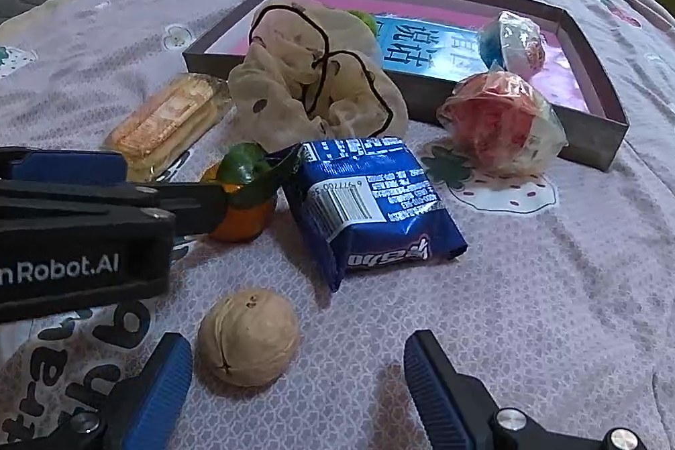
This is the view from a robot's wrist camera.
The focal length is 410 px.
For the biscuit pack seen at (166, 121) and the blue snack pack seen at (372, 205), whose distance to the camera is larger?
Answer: The biscuit pack
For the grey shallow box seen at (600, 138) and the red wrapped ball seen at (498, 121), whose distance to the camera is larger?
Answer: The grey shallow box
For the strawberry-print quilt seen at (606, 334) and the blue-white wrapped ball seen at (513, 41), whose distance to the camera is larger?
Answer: The blue-white wrapped ball
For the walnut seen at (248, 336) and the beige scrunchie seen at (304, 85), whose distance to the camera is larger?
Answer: The beige scrunchie
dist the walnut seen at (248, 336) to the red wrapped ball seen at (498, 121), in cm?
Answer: 14.1 centimetres
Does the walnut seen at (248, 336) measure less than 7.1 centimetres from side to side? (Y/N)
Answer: Y
